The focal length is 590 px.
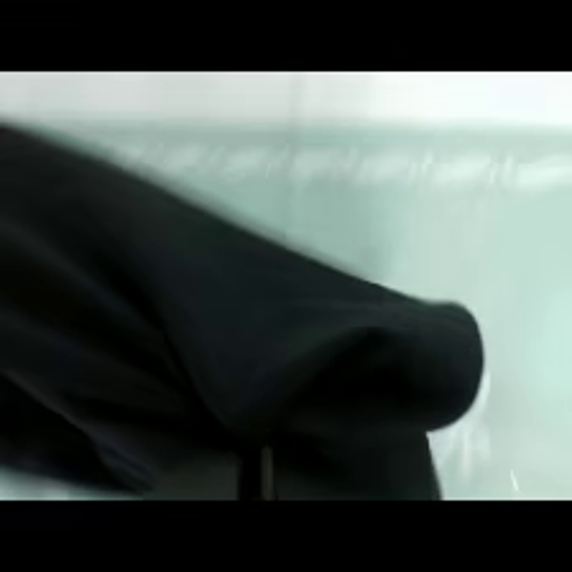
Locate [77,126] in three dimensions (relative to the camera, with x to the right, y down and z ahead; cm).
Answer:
(-9.4, -10.6, 32.5)

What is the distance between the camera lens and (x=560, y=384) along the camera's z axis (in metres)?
0.264

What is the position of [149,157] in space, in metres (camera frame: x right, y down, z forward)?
(-0.053, -0.087, 0.316)

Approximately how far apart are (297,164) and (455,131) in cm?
7.4

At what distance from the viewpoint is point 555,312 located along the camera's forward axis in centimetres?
26.1

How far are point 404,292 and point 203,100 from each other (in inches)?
5.57

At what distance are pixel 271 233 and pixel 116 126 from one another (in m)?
0.106

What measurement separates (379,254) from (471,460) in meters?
0.109

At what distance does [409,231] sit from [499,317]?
0.187 feet

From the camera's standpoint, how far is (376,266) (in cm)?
28.4

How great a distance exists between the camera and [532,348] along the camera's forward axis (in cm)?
26.6

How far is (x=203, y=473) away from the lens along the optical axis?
14.5 centimetres

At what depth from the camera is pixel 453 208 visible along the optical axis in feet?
0.880

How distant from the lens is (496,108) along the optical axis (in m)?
0.257

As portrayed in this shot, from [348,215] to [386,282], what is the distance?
0.037 m

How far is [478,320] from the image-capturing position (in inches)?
10.68

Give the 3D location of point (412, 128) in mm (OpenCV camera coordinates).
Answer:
(75, -87, 269)

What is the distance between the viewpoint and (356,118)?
0.277 m
